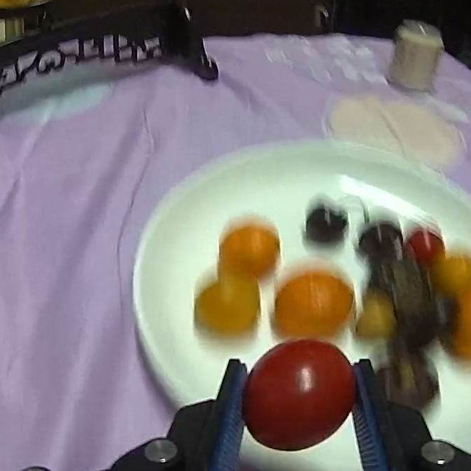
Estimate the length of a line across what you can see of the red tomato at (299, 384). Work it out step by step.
Physical span ≈ 2.9 cm
Opposite edges: (299, 339), (299, 450)
Span in pixels = 450 - 339 = 111 px
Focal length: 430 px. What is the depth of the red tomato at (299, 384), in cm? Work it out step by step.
Distance from the camera = focal length · physical span / span in pixels = 430 · 2.9 / 111 = 11.2 cm
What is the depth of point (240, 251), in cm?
25.3
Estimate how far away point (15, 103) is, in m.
0.408
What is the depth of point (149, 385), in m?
0.218
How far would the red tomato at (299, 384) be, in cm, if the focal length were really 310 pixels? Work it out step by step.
Distance from the camera = focal length · physical span / span in pixels = 310 · 2.9 / 111 = 8.1 cm
